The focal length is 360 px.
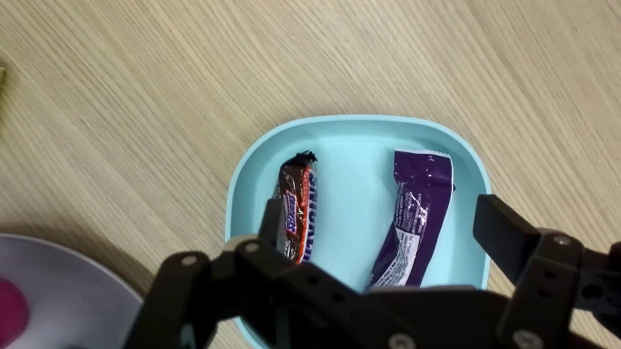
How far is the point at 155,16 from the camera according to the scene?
0.247 metres

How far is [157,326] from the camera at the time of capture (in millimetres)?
84

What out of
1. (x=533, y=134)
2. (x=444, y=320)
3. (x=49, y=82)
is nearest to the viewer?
(x=444, y=320)

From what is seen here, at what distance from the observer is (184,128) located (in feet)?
0.850

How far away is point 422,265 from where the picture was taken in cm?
25.3

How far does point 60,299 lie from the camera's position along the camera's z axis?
26.9 centimetres

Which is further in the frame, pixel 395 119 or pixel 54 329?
pixel 54 329

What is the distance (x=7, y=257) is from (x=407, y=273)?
0.292 meters

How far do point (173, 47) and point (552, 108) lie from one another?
0.930 ft

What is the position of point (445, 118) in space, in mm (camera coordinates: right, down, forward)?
(99, -42, 267)

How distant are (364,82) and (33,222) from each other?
10.47 inches

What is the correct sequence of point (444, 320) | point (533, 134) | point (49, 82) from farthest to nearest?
point (533, 134), point (49, 82), point (444, 320)

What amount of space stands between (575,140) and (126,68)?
33.9 centimetres

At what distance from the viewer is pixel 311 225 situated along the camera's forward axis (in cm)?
25.4

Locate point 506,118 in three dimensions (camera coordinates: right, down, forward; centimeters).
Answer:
(14.7, -4.2, 26.9)

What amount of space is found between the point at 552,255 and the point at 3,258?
1.113 feet

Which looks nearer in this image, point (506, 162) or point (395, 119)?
point (395, 119)

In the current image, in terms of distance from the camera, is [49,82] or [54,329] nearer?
[49,82]

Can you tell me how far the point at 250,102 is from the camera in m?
0.259

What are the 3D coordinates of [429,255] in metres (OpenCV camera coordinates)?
(0.083, 0.057, 0.253)

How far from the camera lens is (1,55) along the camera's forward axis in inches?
9.69

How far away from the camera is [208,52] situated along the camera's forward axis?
252 millimetres

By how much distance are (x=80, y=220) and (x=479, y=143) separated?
30.6cm
